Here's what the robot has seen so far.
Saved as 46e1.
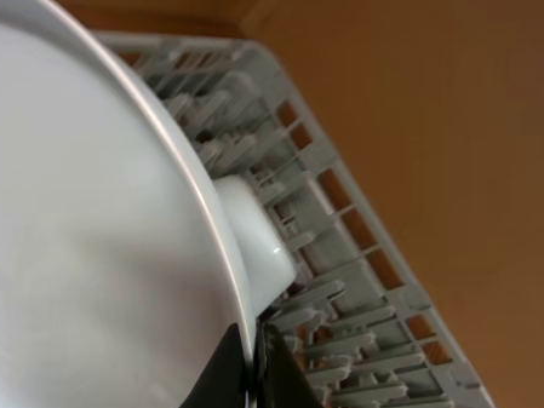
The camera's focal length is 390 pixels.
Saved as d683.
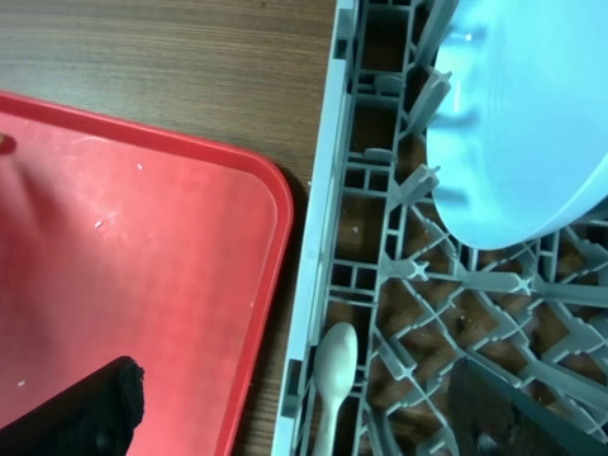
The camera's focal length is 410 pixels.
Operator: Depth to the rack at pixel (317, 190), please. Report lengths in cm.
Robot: ~21.7 cm
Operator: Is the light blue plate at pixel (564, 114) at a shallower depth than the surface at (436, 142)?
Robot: Yes
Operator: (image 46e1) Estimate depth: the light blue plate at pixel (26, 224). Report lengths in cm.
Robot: ~11.3 cm
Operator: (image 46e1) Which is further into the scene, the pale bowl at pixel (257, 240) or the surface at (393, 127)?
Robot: The surface at (393, 127)
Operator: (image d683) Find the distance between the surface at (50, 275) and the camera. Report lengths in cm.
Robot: ~32.6 cm
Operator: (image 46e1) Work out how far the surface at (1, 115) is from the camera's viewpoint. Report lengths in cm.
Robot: ~10.1 cm
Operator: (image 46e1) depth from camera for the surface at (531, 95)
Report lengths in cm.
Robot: ~42.5 cm
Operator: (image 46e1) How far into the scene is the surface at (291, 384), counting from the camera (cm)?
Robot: ~6.4 cm
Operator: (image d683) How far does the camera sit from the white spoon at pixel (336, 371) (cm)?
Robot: ~27.0 cm
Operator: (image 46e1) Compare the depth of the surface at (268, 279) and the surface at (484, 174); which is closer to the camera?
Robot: The surface at (268, 279)
